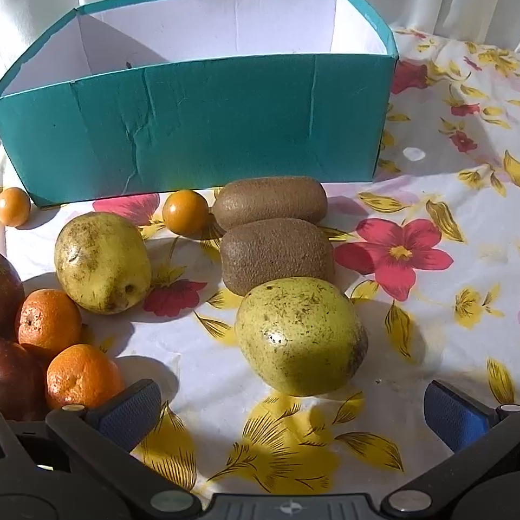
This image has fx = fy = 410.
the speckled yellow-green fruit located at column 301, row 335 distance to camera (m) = 0.174
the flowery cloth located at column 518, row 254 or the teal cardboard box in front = teal cardboard box
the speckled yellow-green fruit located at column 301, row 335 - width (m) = 0.055
